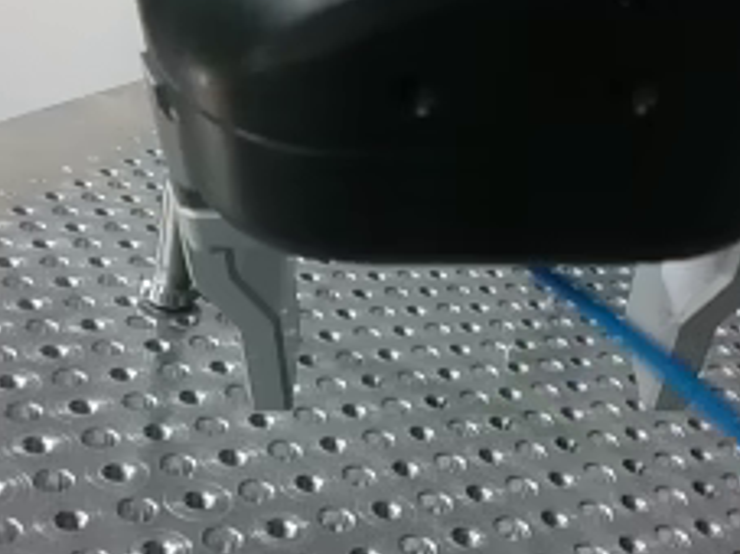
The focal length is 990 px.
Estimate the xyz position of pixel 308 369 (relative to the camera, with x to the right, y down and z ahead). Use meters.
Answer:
(-0.018, 0.027, 0.291)

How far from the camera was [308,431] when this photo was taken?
0.260 m

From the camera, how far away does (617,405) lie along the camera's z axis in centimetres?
31.3

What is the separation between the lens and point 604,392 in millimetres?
319

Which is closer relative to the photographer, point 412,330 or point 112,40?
point 412,330

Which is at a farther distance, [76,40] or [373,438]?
[76,40]

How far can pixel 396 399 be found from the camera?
28.7cm

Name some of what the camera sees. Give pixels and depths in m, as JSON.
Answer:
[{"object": "perforated table", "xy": [24, 539], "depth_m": 0.200}]

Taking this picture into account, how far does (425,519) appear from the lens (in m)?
0.235

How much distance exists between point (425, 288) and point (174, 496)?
0.165 metres

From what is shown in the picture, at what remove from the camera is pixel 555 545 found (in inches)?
9.30

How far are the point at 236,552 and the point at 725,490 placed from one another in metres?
0.147

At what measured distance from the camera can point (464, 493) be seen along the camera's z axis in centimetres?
24.9

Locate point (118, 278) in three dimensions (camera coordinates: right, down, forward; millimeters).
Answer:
(-81, 1, 321)

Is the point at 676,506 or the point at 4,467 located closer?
the point at 4,467

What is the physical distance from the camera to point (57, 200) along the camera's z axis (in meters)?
0.368

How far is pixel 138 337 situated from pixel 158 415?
41 millimetres

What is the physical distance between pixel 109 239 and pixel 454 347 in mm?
125
